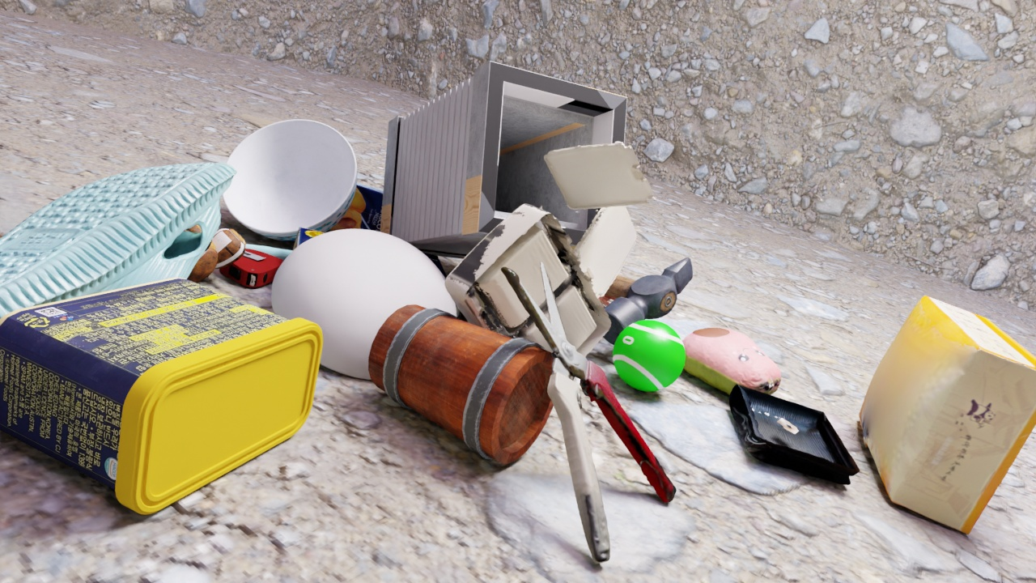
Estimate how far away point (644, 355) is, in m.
0.645
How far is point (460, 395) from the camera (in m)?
0.484
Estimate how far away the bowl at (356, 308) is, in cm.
58.6
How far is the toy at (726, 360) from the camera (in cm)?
74.7
